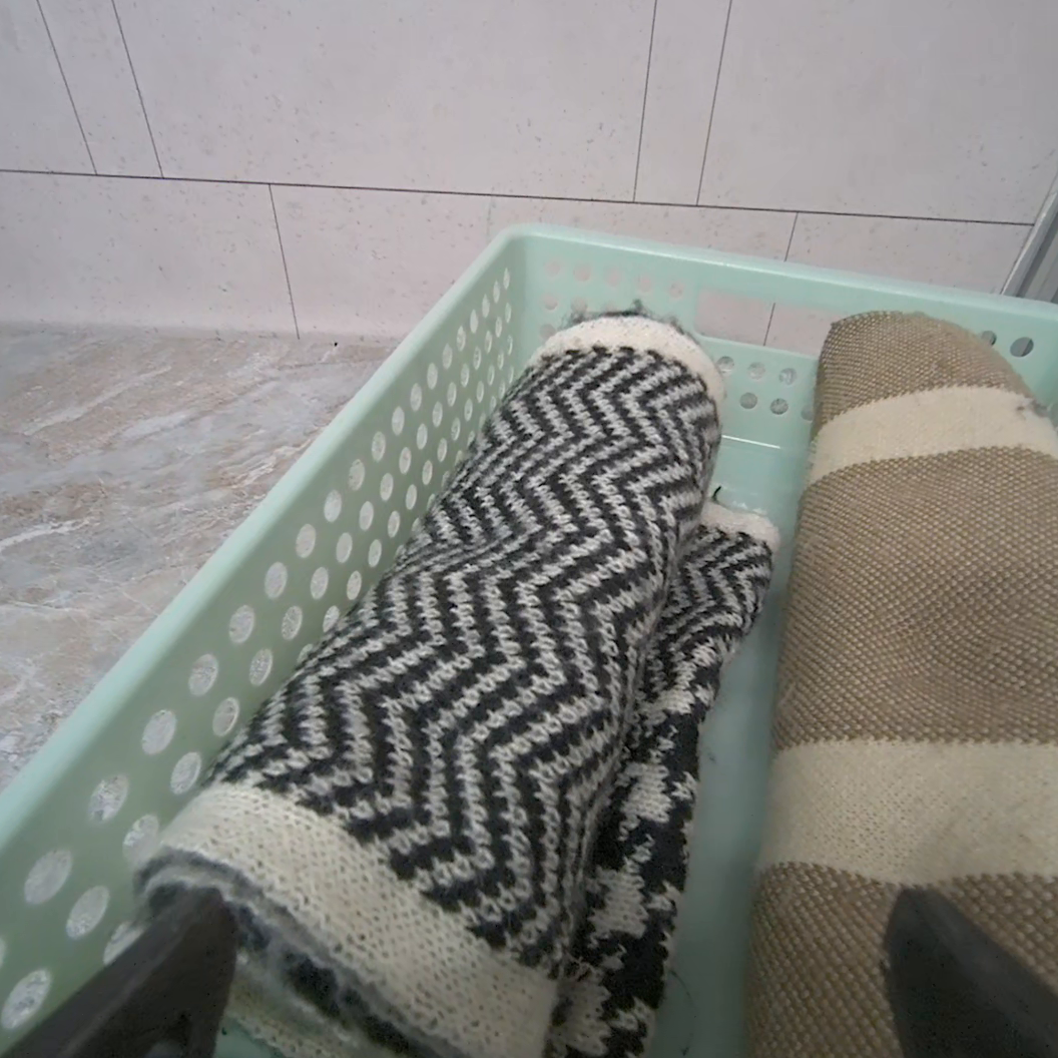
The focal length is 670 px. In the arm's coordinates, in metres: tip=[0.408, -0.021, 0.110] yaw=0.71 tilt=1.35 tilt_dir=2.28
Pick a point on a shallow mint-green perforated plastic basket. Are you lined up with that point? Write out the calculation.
Shallow mint-green perforated plastic basket: pixel (292, 565)
Where the gripper would land, going straight down: (560, 1029)
Error right in the image ≈ -0.072 m
Error up in the image ≈ 0.083 m
Image right, in the arm's axes = (cos(yaw), sin(yaw)) = (cos(0.71), sin(0.71)) = (0.758, 0.652)
Image up, in the arm's axes = (-sin(yaw), cos(yaw)) = (-0.652, 0.758)
Move = error right × image right + error up × image up = -0.072 × (0.758, 0.652) + 0.083 × (-0.652, 0.758) = (-0.109, 0.016) m
Target = tip + move = (0.408, -0.021) + (-0.109, 0.016) = (0.299, -0.005) m
Distance to move = √((-0.109)² + 0.016²) = 0.110 m
Lined up (within 0.02 m)? 0.110 ≥ 0.02, so no
